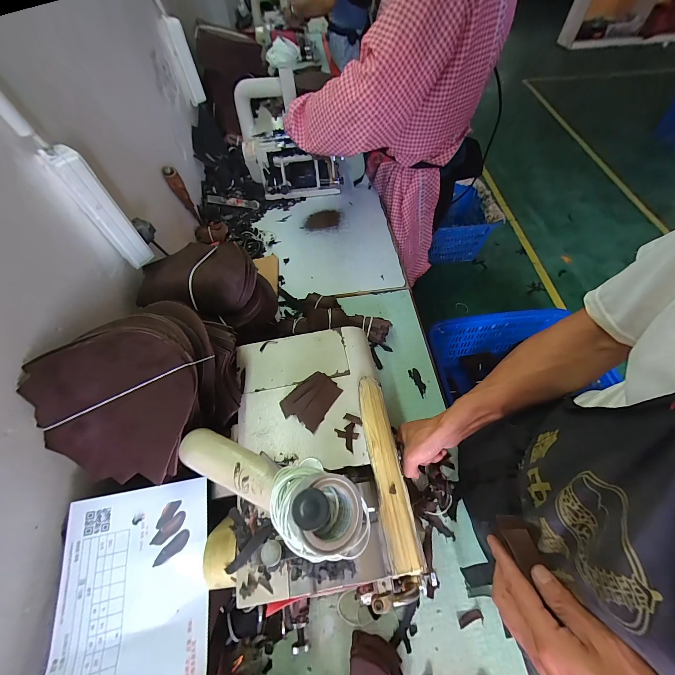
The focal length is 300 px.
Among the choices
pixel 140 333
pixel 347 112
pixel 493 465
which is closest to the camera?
pixel 140 333

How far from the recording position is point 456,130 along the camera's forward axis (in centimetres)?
72.4

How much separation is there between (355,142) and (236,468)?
0.650m

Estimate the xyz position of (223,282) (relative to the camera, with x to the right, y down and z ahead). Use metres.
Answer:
(-0.187, -0.091, 0.492)

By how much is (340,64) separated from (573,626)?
2.016 meters

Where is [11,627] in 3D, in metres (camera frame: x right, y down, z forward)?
(-0.325, 0.288, 0.297)

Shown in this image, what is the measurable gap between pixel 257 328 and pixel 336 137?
1.429 ft

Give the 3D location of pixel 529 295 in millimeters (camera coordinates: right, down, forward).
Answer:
(1103, -240, 1712)

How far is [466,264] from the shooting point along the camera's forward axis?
179.4 centimetres

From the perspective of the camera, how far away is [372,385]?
0.453 meters

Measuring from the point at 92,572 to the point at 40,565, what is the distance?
55mm

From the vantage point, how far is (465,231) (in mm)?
1604

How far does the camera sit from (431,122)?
66.4cm

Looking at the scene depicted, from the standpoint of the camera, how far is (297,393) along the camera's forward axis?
437mm

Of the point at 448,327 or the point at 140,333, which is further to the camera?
the point at 448,327

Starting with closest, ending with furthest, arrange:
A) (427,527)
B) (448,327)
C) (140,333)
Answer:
(140,333) < (427,527) < (448,327)

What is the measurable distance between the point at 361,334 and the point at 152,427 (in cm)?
32.5

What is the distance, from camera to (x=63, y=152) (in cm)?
36.5

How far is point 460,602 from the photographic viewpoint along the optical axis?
42.1 centimetres

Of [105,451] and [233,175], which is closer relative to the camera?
[105,451]

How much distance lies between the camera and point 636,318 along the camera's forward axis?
279mm

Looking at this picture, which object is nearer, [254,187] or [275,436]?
[275,436]

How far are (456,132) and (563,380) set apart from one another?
655 millimetres
